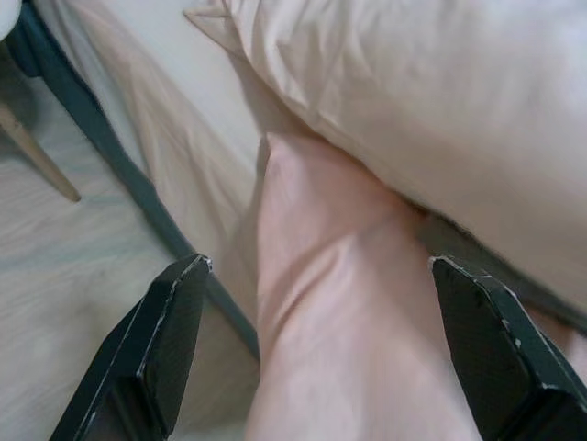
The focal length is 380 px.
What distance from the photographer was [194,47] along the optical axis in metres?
0.52

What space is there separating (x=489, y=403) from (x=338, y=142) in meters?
0.29

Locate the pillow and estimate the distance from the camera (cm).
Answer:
[432,102], 24.4 cm

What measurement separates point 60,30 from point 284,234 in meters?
0.49

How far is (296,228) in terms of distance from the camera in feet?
1.21

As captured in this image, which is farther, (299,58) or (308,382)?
(299,58)

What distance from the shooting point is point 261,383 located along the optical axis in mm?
319

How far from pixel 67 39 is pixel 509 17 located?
59.6 centimetres

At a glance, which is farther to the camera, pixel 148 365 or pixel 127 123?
pixel 127 123

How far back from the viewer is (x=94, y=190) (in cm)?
85.3

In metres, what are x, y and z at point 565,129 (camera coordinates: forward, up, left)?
(0.186, 0.044, -0.133)

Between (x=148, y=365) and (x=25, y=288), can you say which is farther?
(x=25, y=288)

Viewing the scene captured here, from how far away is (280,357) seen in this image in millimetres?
312

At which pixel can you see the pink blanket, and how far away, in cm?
[340, 302], 30.9 cm

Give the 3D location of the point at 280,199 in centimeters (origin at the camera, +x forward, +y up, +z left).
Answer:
(39.4, 1.9, 1.8)

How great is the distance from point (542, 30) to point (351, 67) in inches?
5.17

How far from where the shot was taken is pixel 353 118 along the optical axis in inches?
12.29

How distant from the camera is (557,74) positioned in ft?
0.66

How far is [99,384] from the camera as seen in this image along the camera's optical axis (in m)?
0.07
